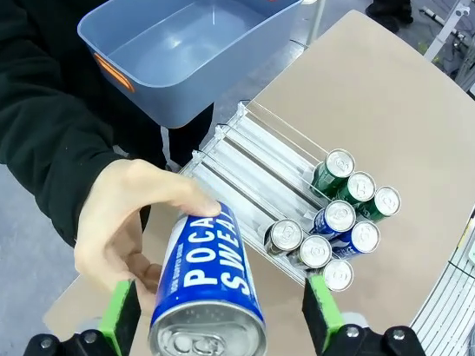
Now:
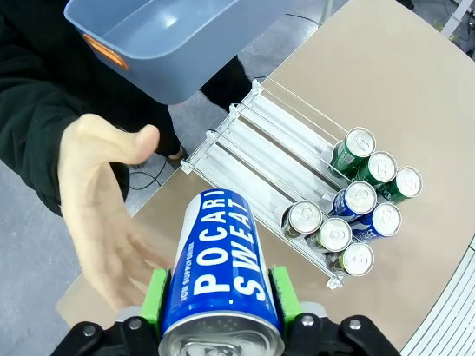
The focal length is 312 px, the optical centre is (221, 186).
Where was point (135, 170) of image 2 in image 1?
hidden
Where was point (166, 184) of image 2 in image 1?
hidden
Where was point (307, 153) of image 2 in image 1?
[290, 173]
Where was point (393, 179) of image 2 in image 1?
[372, 198]
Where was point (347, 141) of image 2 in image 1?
[328, 163]
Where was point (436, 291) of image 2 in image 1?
[416, 306]
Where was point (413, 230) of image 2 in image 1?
[393, 247]
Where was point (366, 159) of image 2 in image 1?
[346, 179]
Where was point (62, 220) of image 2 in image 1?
[47, 235]
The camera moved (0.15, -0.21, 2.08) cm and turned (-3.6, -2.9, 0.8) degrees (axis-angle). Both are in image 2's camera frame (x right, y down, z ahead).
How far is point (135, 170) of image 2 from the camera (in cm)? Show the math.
In image 1: hidden, so can't triangulate
Depth by eye: about 160.4 cm
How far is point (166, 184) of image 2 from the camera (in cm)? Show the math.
In image 1: hidden, so can't triangulate
Depth by eye: about 62.5 cm
